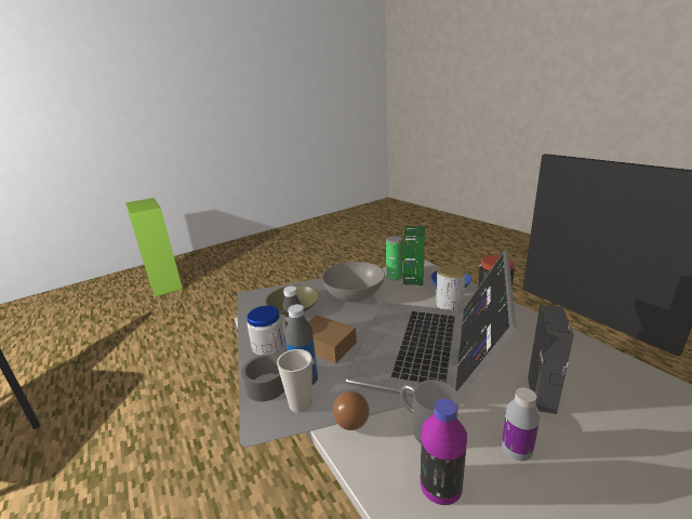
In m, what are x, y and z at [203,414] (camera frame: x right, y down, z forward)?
(-0.616, 0.672, 1.670)

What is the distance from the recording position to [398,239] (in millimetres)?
1190

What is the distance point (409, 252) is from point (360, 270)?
0.17 meters

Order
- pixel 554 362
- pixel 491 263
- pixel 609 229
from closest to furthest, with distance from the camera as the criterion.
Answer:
1. pixel 554 362
2. pixel 491 263
3. pixel 609 229

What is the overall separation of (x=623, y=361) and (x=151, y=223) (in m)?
2.56

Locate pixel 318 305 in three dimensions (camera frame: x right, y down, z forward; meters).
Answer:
(-0.080, 0.133, 1.117)

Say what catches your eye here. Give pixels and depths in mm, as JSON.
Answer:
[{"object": "cup", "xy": [297, 378], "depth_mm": 707}, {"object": "box", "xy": [413, 255], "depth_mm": 1156}, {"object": "jar", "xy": [265, 330], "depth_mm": 884}]

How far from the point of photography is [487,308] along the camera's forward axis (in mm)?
819

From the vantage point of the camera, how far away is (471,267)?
2.80 m

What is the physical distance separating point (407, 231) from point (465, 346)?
1.462ft

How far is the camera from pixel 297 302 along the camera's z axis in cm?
93.0

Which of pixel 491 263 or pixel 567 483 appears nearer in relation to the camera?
pixel 567 483

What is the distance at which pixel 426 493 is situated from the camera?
0.58 metres

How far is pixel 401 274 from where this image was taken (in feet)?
4.03

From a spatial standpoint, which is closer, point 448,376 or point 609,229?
point 448,376

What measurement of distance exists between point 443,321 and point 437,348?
0.12 meters

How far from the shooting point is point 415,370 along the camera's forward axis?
32.34 inches

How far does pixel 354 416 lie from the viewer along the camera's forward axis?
2.202 ft
